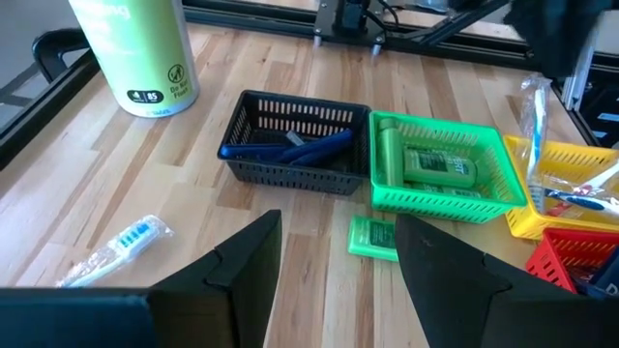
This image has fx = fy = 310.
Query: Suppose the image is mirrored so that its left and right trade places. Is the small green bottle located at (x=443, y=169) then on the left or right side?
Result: Left
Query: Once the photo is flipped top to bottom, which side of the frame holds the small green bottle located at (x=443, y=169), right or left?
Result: Right
